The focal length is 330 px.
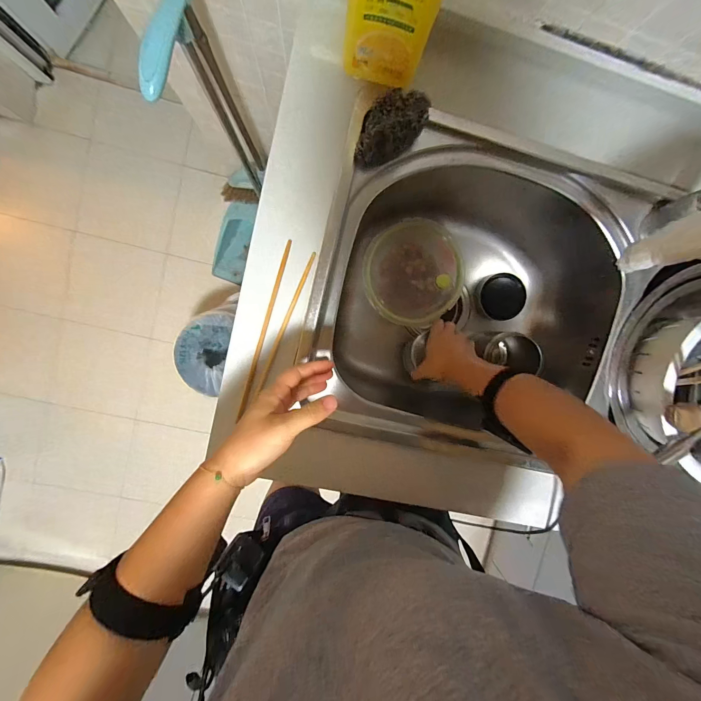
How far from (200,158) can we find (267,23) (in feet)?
2.490

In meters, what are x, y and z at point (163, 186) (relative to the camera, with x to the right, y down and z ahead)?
(-0.632, -0.552, 1.129)

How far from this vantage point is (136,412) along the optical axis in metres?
1.203

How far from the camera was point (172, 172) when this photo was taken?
1.119 meters

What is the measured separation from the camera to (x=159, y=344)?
3.891ft

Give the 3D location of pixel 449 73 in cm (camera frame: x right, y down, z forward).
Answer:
(12.6, -35.1, 42.4)

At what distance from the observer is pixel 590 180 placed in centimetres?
44.1

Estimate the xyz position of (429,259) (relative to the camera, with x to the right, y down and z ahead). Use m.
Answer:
(0.145, -0.168, 0.614)

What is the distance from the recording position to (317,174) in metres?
0.405

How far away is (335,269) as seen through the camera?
433 millimetres

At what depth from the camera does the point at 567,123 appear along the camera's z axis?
1.451 ft

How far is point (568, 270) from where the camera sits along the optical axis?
0.571 meters

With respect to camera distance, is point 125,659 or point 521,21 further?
point 521,21

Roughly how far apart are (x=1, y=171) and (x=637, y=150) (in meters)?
1.654

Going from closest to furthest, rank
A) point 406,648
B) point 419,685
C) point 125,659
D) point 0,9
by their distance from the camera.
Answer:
point 419,685
point 406,648
point 125,659
point 0,9

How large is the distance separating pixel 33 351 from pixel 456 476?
54.70 inches

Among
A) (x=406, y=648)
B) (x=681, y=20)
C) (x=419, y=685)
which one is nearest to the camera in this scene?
(x=419, y=685)

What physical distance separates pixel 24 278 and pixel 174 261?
47.1cm

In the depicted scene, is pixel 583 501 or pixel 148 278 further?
pixel 148 278

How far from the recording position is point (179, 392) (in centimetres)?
120.6

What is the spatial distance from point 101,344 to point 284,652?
1.240 metres

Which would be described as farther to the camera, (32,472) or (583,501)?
(32,472)

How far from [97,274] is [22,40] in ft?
2.162
